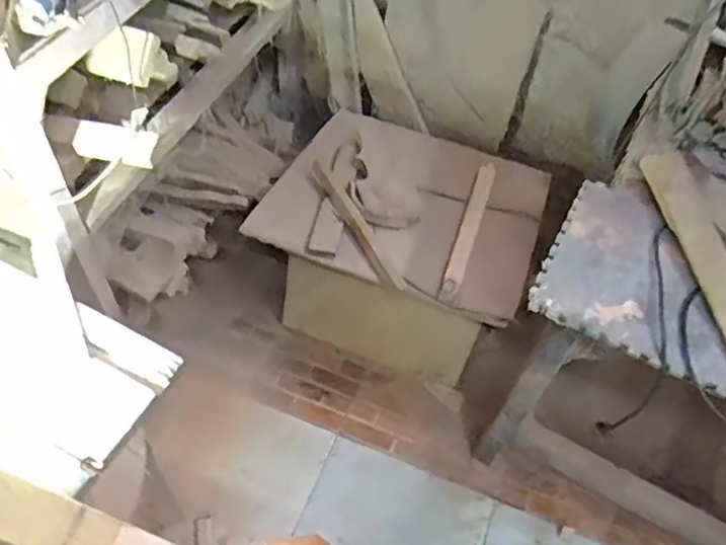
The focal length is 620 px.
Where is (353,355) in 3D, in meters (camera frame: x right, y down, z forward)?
(-0.024, 0.217, 1.619)

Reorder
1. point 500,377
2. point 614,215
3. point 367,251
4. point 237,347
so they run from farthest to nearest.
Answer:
point 237,347 > point 500,377 > point 367,251 > point 614,215

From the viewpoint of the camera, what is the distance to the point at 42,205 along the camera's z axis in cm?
103.6

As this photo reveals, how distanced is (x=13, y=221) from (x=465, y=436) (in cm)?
106.9

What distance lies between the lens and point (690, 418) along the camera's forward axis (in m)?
1.462

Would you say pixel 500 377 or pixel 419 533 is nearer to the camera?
pixel 419 533

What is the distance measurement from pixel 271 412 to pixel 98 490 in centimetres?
65.3

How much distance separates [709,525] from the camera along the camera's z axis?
4.021 ft

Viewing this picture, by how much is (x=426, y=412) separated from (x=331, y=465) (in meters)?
0.271

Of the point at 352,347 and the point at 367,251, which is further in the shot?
the point at 352,347

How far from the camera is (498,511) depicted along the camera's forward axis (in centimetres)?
137.3

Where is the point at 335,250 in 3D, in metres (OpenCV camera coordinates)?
(-0.060, -0.047, 1.343)

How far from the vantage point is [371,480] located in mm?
1407

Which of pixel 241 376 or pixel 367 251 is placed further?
pixel 241 376

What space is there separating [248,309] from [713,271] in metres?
1.101

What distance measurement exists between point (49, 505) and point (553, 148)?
1451mm

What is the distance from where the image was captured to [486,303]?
1.331 m

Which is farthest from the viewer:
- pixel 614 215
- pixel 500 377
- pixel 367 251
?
pixel 500 377

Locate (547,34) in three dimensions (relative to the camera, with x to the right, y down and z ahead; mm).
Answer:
(454, -584, 1518)

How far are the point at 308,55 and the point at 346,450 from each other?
1079 mm

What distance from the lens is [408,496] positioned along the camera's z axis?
139.4 centimetres

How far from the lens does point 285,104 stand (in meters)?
1.798

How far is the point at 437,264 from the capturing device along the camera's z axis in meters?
1.337
